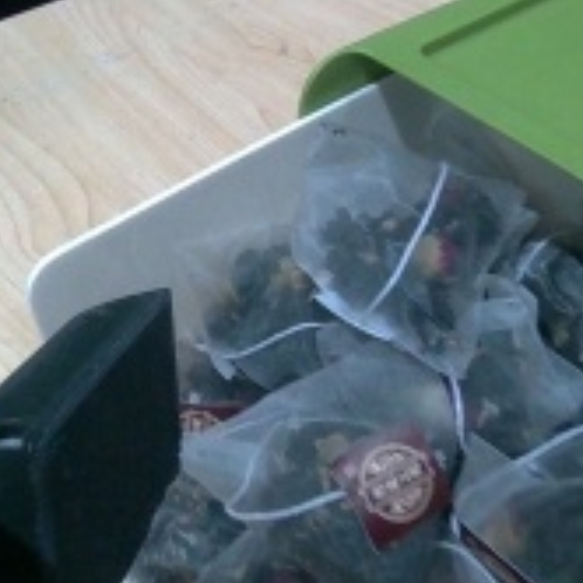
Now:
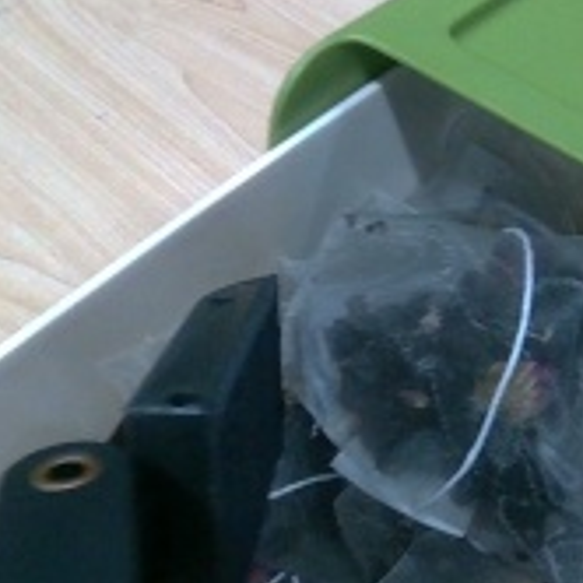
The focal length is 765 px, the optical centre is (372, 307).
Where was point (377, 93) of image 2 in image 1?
[375, 90]
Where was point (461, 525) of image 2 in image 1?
[389, 334]
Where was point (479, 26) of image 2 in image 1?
[445, 48]
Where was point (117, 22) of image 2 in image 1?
[211, 68]
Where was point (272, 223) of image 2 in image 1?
[298, 170]
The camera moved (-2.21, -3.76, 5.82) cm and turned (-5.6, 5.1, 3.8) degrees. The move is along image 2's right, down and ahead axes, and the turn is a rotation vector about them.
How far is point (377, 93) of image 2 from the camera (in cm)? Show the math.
Same point in image 1: (375, 90)
Lens distortion: small
Without the rotation = (375, 90) rotated by (5.6, -5.1, -3.8) degrees = (288, 8)
Parallax in x = 288 - 377 = -89 px
Pixels from centre = 288 - 372 = -84 px
Depth = (focal length * move right - pixels from centre * move ahead) / parallax = (765 * (-2.21) - (-84) * 5.82) / (-89) = (-1690.65 - (-488.88)) / (-89) = -1201.77 / (-89) = 13.5 cm
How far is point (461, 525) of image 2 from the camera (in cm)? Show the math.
Same point in image 1: (389, 334)
Lens distortion: small
Without the rotation = (389, 334) rotated by (5.6, -5.1, -3.8) degrees = (320, 260)
Parallax in y = 260 - 525 = -265 px
Pixels from centre = 260 - 307 = -47 px
Depth = (focal length * move down - pixels from centre * move ahead) / parallax = (765 * (-3.76) - (-47) * 5.82) / (-265) = (-2876.4 - (-273.54)) / (-265) = -2602.86 / (-265) = 9.8 cm
